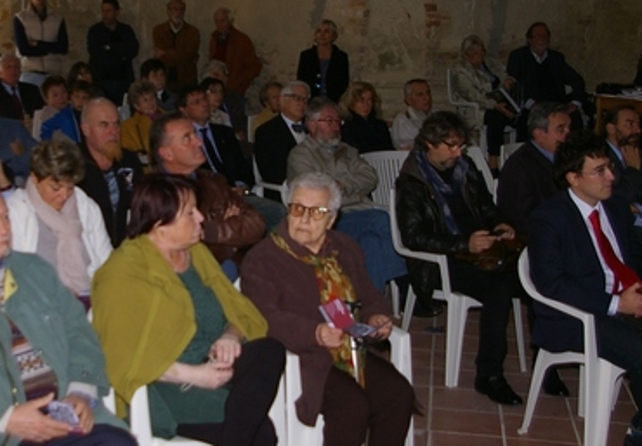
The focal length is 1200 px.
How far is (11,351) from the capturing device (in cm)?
334

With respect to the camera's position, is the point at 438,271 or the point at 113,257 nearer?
the point at 113,257

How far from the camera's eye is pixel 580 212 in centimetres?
482

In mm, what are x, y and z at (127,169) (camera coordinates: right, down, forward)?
(-886, -246, 5448)

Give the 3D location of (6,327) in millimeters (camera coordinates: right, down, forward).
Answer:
(-889, 294, 3350)

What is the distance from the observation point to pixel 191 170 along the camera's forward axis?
5048 mm

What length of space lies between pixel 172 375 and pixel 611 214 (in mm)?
2191

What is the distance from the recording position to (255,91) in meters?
11.2

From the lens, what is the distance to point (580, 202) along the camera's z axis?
190 inches

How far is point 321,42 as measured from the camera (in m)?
9.80

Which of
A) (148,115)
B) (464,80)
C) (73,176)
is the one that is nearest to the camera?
(73,176)

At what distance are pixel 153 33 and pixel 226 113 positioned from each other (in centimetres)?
313

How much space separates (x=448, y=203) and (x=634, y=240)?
2.80 feet

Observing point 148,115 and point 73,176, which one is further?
point 148,115

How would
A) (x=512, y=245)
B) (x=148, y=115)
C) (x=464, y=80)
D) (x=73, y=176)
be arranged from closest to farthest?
(x=73, y=176), (x=512, y=245), (x=148, y=115), (x=464, y=80)

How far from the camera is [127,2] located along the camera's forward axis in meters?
11.5

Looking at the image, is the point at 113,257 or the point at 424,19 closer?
the point at 113,257

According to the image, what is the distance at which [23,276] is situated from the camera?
3449 mm

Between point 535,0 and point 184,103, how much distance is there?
4940 mm

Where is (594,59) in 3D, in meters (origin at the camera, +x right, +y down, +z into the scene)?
(2.50, -1.50, 11.10)

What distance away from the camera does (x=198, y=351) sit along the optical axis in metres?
3.76

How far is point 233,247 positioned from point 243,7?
23.1ft

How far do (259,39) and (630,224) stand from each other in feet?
21.4
